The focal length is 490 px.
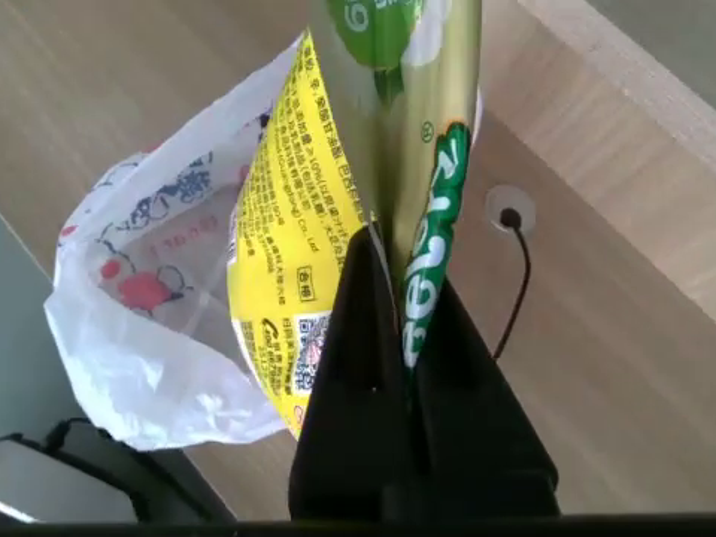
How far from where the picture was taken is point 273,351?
0.151 m

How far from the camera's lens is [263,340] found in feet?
0.505

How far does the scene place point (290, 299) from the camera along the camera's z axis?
0.472 ft

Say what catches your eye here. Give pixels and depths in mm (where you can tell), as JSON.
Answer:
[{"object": "black cable", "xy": [519, 291]}, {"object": "pouch", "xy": [315, 194], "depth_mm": 129}]

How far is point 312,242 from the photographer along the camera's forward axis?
0.134 meters

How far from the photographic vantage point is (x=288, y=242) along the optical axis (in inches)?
5.49

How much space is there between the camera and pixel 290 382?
147 mm

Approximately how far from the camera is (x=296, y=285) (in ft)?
0.462

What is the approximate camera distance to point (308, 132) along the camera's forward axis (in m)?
0.126
